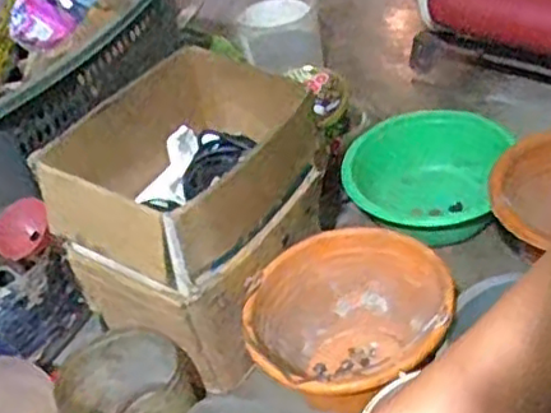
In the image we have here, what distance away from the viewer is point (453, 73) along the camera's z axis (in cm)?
143.3

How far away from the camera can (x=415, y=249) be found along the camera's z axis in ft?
3.07

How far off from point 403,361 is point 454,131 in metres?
0.50

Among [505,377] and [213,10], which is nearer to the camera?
[505,377]

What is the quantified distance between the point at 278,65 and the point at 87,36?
390 millimetres

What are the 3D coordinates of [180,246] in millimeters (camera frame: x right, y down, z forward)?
(-97, 43, 807)

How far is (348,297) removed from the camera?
3.298 feet

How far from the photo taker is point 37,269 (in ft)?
3.27

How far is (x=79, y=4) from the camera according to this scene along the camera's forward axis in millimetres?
1184

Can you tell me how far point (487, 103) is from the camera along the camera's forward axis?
1422 millimetres

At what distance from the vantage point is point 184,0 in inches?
71.10

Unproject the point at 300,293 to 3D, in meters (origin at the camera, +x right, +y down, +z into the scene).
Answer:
(0.035, 0.118, 1.006)

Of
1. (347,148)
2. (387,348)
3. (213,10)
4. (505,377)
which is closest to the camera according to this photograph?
(505,377)

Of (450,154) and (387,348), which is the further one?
(450,154)

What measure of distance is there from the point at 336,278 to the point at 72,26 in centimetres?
54.2

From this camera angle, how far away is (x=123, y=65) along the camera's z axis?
116.4 centimetres

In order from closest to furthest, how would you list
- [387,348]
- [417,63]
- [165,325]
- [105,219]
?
[105,219] < [165,325] < [387,348] < [417,63]

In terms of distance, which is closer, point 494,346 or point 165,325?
point 494,346

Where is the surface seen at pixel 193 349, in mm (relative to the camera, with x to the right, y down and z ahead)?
(-99, 178, 935)

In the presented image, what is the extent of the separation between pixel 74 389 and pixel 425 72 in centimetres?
89.5

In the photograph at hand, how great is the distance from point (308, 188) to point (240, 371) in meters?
0.25

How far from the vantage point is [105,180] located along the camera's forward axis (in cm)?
107.9

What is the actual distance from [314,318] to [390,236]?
0.17 metres
